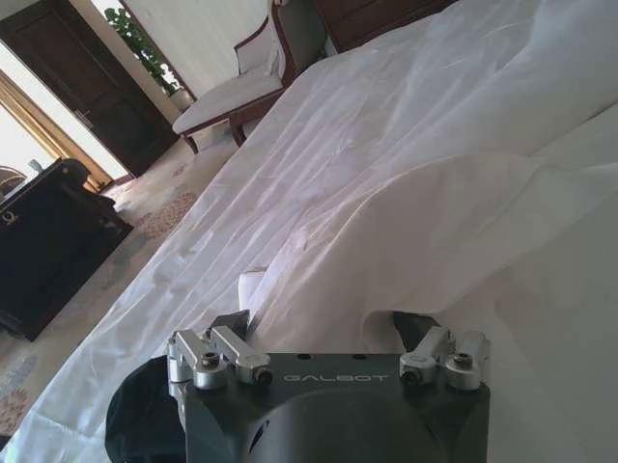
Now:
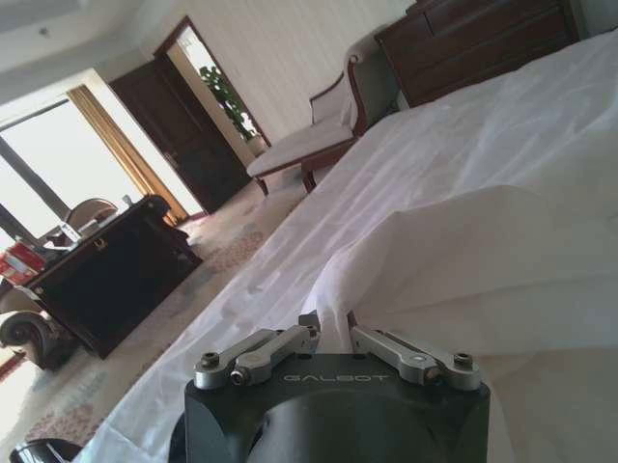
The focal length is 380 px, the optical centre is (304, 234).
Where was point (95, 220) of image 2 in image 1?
[2, 191]
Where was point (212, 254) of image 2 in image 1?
[143, 219]
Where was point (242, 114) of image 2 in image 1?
[162, 65]
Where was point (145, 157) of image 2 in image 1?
[52, 117]
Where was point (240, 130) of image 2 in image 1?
[161, 83]
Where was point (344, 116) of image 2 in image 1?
[271, 64]
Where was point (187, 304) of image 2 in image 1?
[121, 274]
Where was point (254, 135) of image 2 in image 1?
[177, 88]
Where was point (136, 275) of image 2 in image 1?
[59, 248]
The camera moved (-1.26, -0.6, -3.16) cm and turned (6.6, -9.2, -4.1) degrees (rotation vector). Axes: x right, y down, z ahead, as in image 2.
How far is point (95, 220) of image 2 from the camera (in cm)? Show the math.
Same point in image 1: (2, 191)
Lens distortion: small
Corrected for the turn = (2, 191) rotated by (-6.6, 9.2, 4.1) degrees = (95, 220)
Shift in x = 95 - 95 = 0 px, too small to triangulate
Depth by eye ≈ 360.9 cm
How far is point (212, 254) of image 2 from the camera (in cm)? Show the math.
Same point in image 1: (143, 219)
Lens distortion: small
Corrected for the turn = (143, 219) rotated by (-6.6, 9.2, 4.1) degrees = (211, 254)
Shift in x = 211 - 212 = -1 px, too small to triangulate
Depth by eye ≈ 357.1 cm
